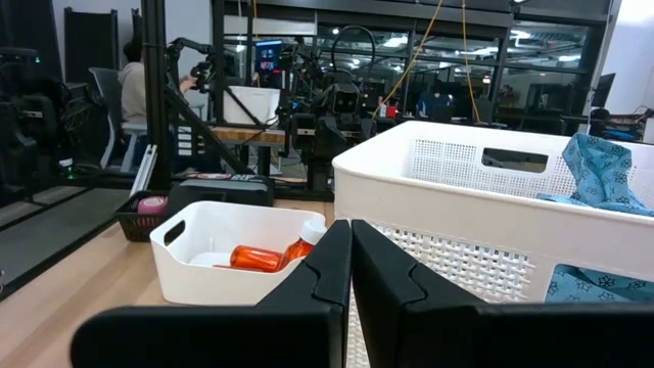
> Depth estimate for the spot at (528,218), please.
roughly 15.7cm
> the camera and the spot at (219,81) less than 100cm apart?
nope
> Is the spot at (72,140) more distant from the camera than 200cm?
nope
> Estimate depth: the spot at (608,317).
roughly 3.6cm
